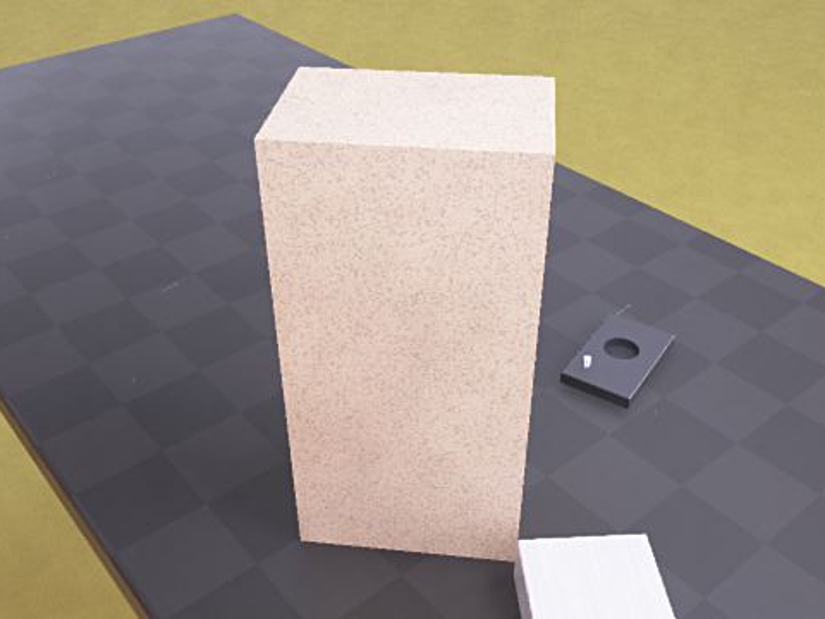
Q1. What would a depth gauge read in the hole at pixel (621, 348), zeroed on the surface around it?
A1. 7 mm.

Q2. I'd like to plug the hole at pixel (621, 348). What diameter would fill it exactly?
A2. 26 mm.

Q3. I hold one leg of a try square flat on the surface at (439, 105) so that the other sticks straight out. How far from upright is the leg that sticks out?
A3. 0 deg.

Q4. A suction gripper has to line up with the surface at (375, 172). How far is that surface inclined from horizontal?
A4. 90 deg.

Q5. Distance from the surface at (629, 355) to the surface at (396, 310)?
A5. 301 mm.

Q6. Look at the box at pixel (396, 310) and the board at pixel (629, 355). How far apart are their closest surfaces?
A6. 85 mm.

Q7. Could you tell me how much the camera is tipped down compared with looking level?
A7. 36 deg.

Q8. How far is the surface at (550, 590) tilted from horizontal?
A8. 0 deg.

